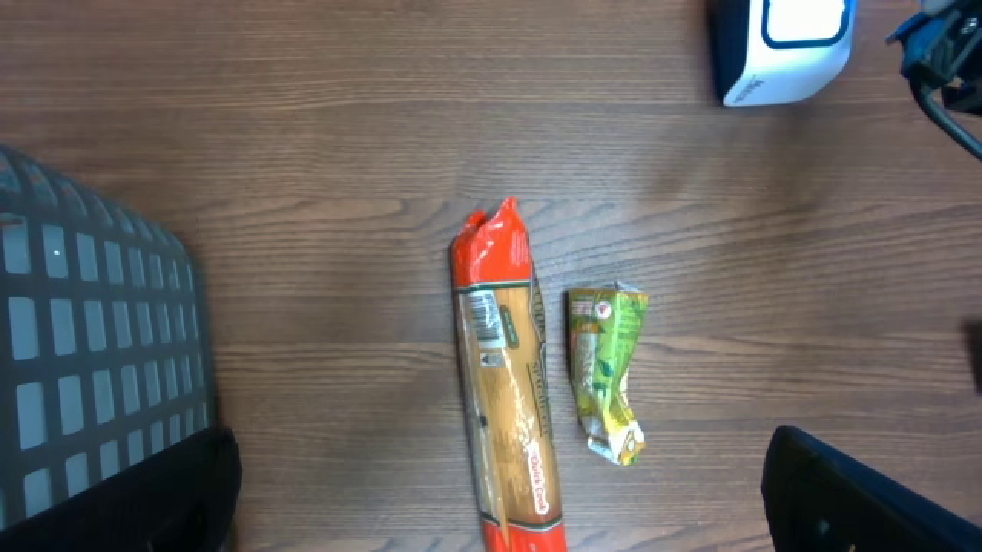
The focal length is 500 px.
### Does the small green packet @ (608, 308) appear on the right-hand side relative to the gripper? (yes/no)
Yes.

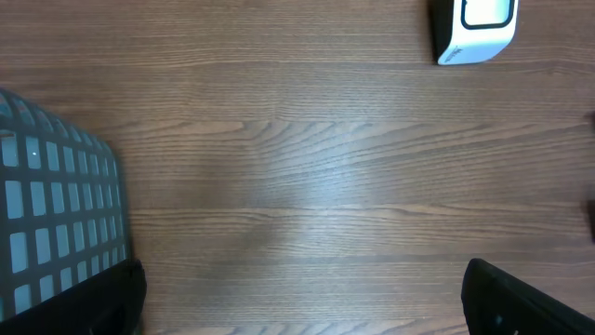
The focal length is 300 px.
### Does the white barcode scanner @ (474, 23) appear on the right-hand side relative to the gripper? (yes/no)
Yes.

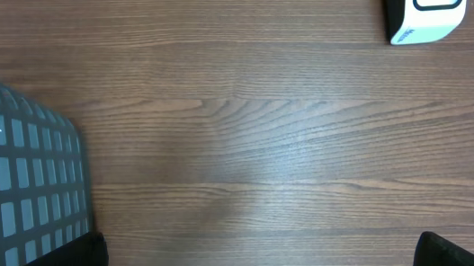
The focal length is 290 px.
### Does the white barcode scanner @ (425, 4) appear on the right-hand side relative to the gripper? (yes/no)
Yes.

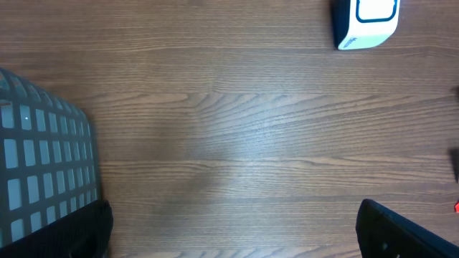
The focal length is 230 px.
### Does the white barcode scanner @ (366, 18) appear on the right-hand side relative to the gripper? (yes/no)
Yes.

